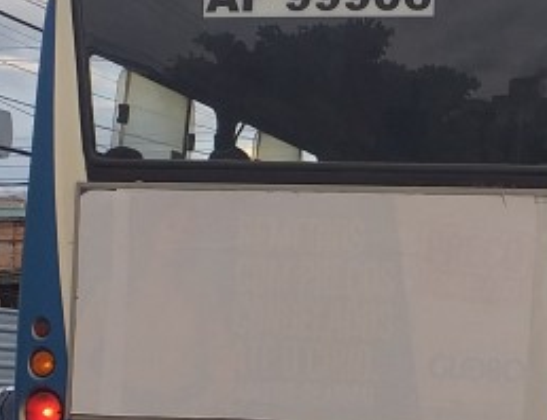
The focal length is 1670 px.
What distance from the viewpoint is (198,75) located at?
7.67m

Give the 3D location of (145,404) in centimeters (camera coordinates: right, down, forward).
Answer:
(-56, 85, 731)

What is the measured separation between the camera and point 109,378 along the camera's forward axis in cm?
740

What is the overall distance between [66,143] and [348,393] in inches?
70.2

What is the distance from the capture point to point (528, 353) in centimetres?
696

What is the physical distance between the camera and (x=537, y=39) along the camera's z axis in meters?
7.32

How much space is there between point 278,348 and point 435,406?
0.74 metres

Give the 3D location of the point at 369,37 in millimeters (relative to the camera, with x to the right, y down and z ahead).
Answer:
(433, -774, 7510)

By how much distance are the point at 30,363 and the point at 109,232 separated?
69cm

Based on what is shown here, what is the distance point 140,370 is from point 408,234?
1322mm

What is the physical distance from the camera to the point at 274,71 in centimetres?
760

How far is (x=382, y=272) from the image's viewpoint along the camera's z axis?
7171 mm

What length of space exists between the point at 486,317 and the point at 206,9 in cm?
196

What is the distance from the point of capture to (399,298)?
714 cm

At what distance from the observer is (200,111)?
7.61 metres

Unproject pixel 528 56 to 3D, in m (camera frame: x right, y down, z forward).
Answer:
(1.12, -0.68, 7.32)

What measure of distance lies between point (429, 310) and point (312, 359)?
1.79ft

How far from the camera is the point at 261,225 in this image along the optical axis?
7.37m
